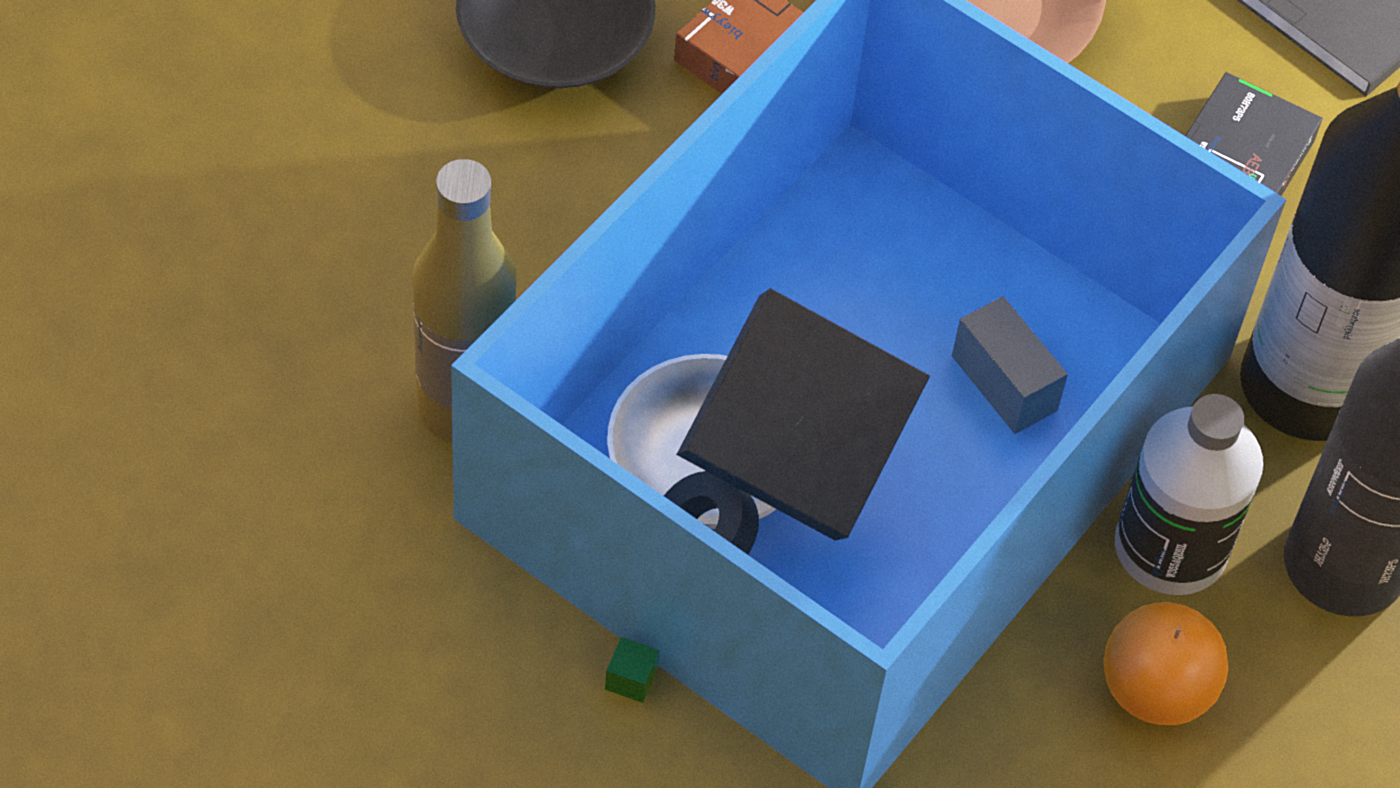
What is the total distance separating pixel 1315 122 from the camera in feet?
6.94

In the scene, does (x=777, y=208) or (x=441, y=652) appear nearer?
(x=441, y=652)

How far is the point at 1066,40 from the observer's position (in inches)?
84.80

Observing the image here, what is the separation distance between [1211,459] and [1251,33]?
17.41 inches

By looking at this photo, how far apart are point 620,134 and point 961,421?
302 millimetres

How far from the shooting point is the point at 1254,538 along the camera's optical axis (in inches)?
77.80

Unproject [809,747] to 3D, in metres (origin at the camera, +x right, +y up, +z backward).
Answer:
(0.062, -0.201, -1.850)

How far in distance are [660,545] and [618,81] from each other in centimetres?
44.8

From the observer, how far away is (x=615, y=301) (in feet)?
6.38

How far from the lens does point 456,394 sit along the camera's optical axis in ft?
6.01

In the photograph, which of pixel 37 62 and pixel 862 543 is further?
pixel 37 62

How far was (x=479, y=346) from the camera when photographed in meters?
1.82

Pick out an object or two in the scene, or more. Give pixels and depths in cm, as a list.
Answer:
- bottle (456, 287): 185.0 cm

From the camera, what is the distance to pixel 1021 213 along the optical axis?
206.9cm

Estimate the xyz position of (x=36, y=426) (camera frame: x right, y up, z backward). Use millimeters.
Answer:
(-402, -20, -1970)

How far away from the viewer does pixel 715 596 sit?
179.4 cm

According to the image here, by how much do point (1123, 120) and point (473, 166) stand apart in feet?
1.31
